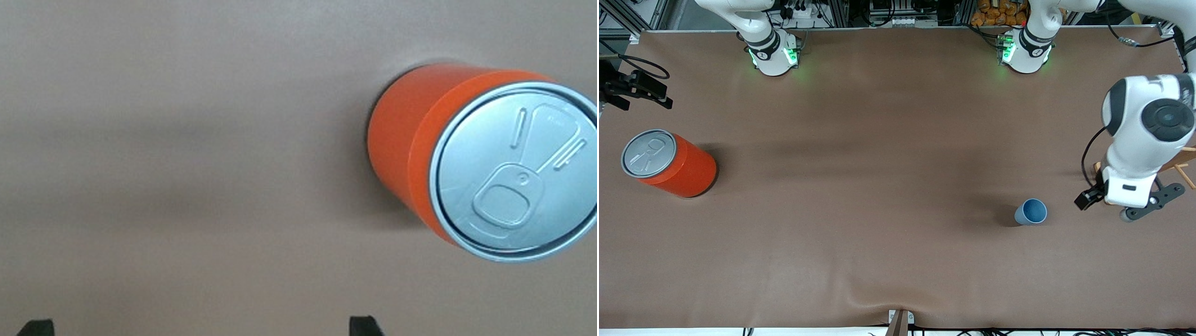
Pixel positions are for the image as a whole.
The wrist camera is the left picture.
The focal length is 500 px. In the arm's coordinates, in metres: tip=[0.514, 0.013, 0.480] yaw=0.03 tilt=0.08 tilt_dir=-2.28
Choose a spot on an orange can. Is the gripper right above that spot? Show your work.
Orange can: pixel (492, 169)
Spot straight below the gripper: (245, 122)
Error right in the image ≈ 0.230 m
Error up in the image ≈ -0.018 m
Image right, in the arm's axes = (cos(yaw), sin(yaw)) = (cos(0.03), sin(0.03)) = (1.000, 0.030)
Image up, in the arm's axes = (-sin(yaw), cos(yaw)) = (-0.030, 1.000)
Move = error right × image right + error up × image up = 0.230 × (1.000, 0.030) + (-0.018) × (-0.030, 1.000) = (0.231, -0.011) m
Goal = tip + move = (0.514, 0.013) + (0.231, -0.011) = (0.745, 0.002) m
Distance to move = √(0.231² + (-0.011)²) = 0.231 m
Lined up (within 0.02 m)? 0.231 ≥ 0.02, so no
